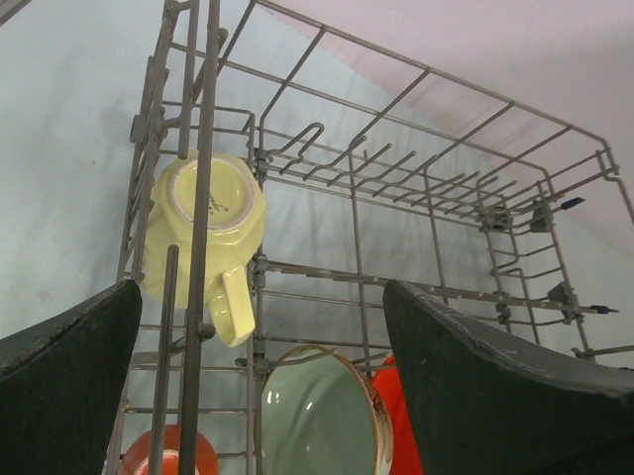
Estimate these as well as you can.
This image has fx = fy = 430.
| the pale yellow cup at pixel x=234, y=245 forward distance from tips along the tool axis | 6 centimetres |
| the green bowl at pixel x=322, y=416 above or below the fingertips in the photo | Below |
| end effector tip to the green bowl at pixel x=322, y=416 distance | 20 centimetres |
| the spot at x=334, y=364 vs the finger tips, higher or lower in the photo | Lower |
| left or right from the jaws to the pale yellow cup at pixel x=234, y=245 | Left |
